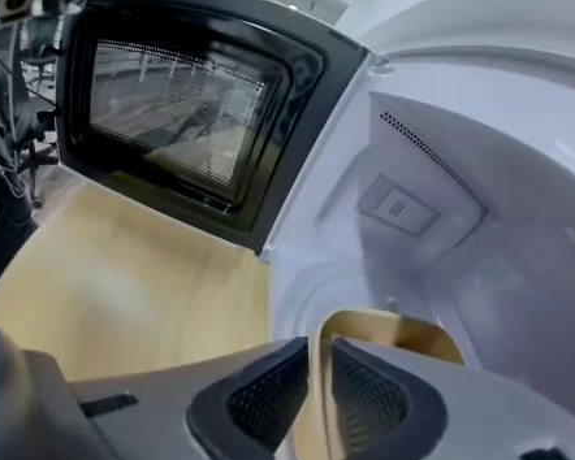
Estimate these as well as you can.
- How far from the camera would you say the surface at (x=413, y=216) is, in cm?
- 24.3 cm.
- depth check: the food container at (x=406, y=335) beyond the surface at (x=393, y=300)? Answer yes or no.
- No.
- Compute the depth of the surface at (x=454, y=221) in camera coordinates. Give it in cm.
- 23.5 cm.
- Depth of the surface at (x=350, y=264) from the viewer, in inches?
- 9.9 in.
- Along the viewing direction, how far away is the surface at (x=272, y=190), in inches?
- 8.0 in.
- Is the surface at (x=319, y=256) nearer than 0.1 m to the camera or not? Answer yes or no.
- No.
